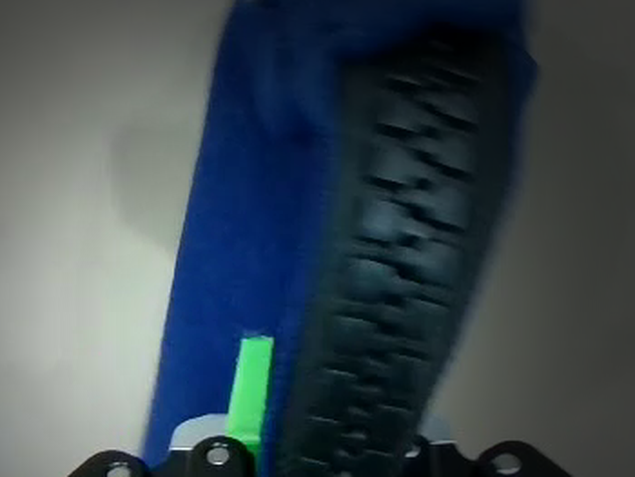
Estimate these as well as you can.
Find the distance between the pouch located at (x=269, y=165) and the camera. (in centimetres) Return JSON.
{"value_cm": 16.3}

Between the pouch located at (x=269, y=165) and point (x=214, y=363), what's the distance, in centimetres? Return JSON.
{"value_cm": 6.4}

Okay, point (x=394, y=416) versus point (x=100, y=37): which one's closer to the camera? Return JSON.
{"value": "point (x=394, y=416)"}

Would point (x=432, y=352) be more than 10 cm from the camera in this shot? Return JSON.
{"value": false}

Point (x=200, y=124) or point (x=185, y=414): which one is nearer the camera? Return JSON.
{"value": "point (x=200, y=124)"}

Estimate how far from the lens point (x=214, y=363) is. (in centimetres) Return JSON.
{"value_cm": 19.0}

